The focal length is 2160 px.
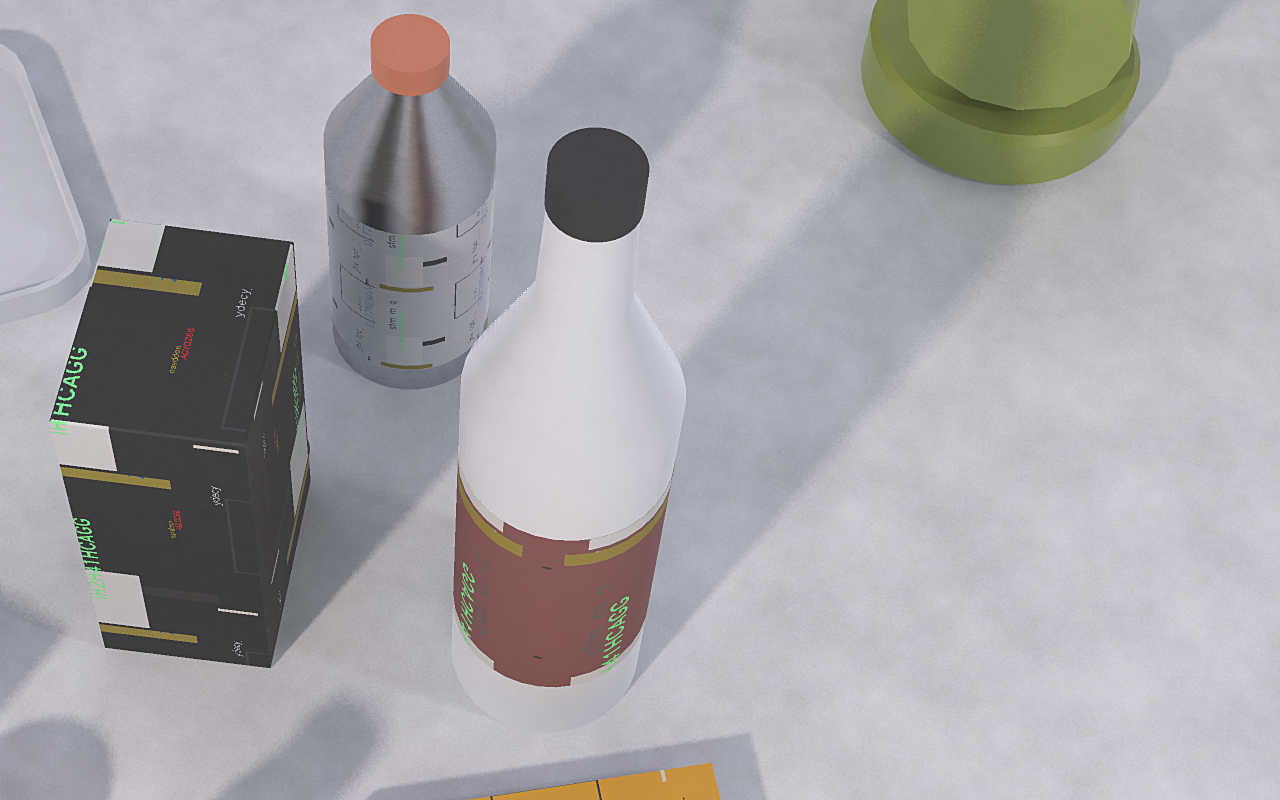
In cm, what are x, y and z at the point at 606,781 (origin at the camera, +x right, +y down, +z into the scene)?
(-1.3, 14.6, 82.7)

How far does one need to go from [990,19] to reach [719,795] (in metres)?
0.373

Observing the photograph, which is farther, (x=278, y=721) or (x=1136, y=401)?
(x=1136, y=401)

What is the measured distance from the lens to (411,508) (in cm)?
91.1

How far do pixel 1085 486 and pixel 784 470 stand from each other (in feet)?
0.436

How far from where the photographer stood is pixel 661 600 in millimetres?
897

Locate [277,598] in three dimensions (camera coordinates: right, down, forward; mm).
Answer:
(-144, 79, 857)

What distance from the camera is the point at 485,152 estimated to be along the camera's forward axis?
33.60 inches

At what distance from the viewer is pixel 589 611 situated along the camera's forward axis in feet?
2.559

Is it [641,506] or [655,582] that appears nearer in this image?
[641,506]

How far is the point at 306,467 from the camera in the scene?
0.895 m

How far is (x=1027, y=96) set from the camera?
1000 millimetres

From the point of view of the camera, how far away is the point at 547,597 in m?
0.768

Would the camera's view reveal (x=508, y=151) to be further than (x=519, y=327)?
Yes

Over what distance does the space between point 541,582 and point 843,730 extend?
0.574ft

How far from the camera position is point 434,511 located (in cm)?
91.1

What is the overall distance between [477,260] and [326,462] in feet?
0.361
